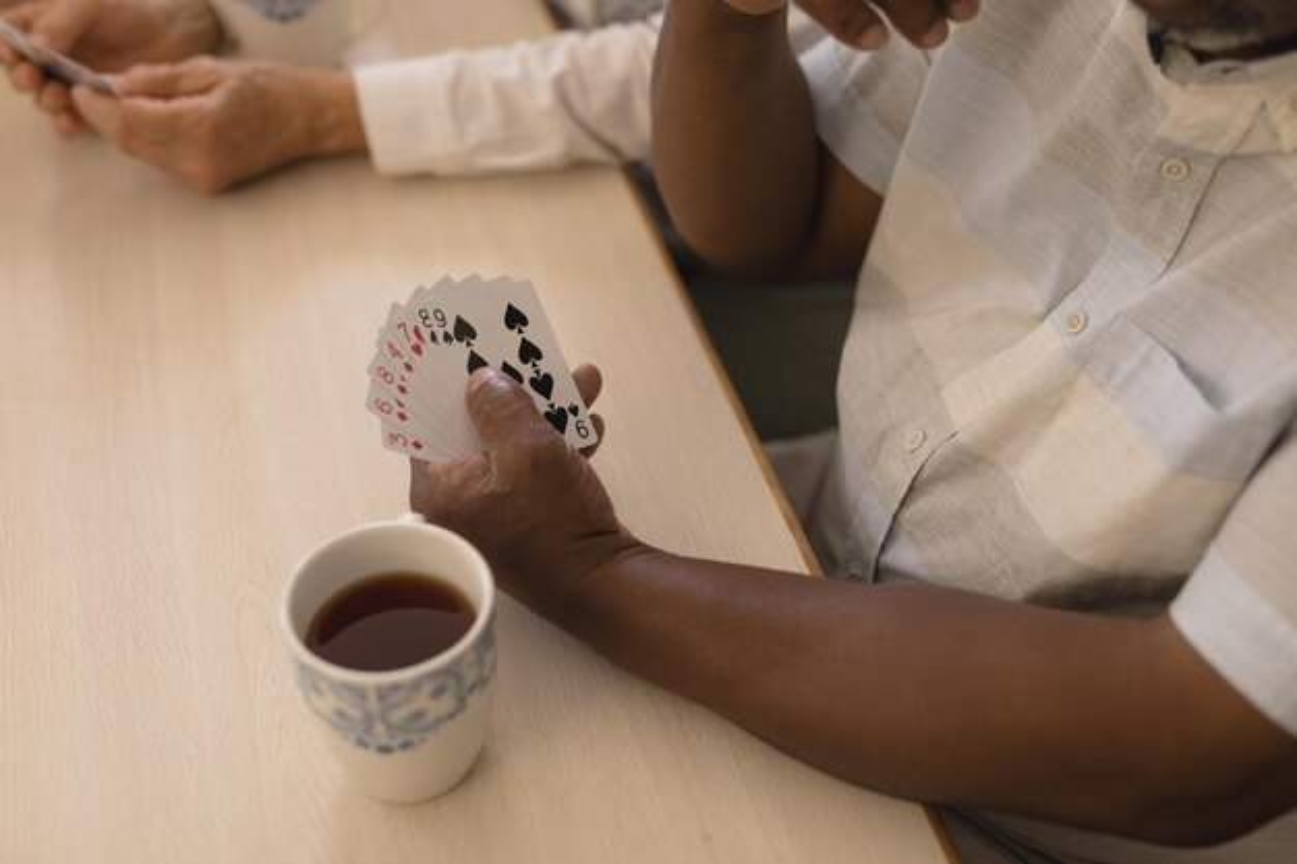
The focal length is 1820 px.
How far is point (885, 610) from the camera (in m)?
0.77
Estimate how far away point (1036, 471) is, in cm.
82.5
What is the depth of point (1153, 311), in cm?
79.3
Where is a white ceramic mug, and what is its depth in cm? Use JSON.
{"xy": [413, 699], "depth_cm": 69.6}
